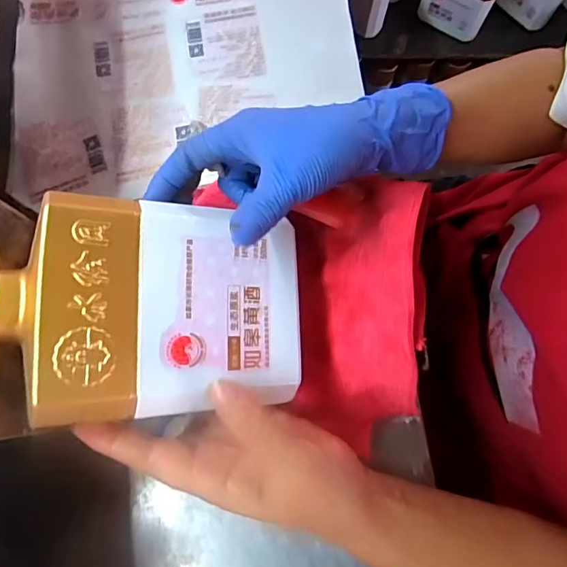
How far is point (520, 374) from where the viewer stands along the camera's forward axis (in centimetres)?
35.2

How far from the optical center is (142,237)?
244 millimetres

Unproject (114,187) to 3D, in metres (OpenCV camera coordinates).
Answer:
(-0.138, -0.079, 0.394)

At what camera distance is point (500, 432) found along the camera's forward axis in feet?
1.32

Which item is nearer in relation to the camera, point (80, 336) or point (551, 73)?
point (80, 336)

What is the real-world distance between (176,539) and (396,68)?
31.78 inches

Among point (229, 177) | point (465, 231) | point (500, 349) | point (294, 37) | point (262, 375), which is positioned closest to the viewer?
point (262, 375)

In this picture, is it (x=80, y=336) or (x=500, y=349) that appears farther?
(x=500, y=349)

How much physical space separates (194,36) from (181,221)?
0.844 ft

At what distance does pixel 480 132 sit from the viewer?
12.61 inches

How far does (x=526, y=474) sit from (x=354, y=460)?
0.19 meters

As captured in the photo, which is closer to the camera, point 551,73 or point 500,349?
point 551,73

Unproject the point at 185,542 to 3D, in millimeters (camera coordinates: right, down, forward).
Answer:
(-67, 178, 345)

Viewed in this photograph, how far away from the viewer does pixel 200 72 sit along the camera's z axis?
16.53 inches

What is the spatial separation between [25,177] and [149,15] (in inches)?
7.34

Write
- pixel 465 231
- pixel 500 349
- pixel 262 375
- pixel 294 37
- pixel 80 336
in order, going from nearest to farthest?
pixel 80 336, pixel 262 375, pixel 500 349, pixel 294 37, pixel 465 231

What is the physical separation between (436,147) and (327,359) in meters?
0.15

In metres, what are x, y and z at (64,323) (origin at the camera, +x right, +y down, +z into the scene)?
(-0.099, 0.018, 0.223)

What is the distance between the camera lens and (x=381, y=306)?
305 millimetres

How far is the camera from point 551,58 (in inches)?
12.83

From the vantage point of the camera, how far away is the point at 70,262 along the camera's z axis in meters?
0.23

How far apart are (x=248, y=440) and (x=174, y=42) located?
360 millimetres

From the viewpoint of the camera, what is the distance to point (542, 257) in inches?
11.40
